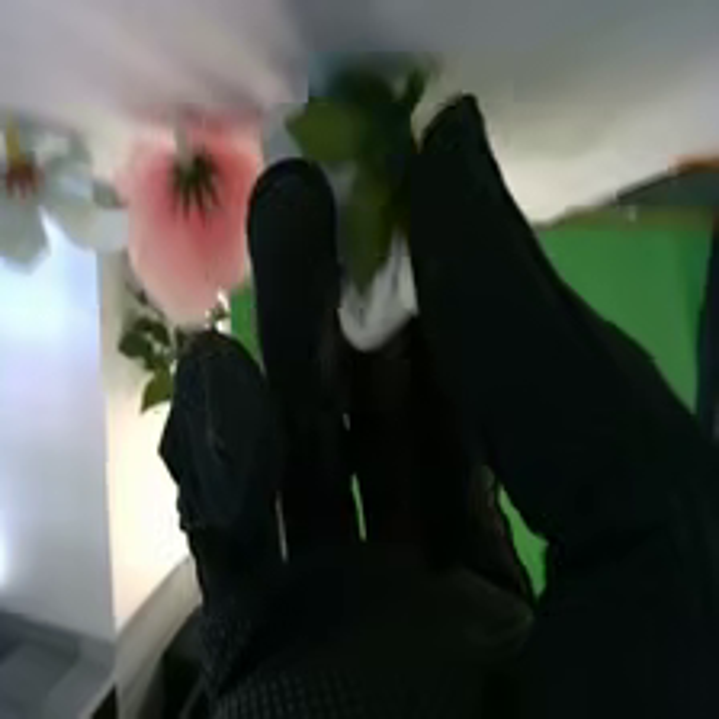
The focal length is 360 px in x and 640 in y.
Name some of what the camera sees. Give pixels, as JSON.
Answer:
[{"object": "white flower", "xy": [33, 184]}, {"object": "pink flower", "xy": [194, 200]}, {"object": "white petal", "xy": [383, 303]}]

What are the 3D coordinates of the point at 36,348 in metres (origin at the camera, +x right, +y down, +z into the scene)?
(-2.205, -0.032, 2.430)

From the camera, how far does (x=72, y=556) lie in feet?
8.35

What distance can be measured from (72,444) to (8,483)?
0.52 metres

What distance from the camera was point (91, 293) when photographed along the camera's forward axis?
2389 mm

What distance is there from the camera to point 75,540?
2.53 metres

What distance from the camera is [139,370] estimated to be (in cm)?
273.2

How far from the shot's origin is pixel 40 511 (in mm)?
2532

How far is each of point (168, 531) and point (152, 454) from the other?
18.55 inches

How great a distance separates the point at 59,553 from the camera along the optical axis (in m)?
2.55

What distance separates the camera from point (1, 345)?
2.44m

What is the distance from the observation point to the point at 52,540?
2.54 m

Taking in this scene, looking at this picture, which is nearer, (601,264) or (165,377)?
(601,264)

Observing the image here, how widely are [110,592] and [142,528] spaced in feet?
1.12

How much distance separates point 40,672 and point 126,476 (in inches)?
36.06

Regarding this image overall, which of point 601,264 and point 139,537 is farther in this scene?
point 139,537

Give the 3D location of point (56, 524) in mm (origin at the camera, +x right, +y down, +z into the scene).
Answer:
(-2163, 667, 2533)
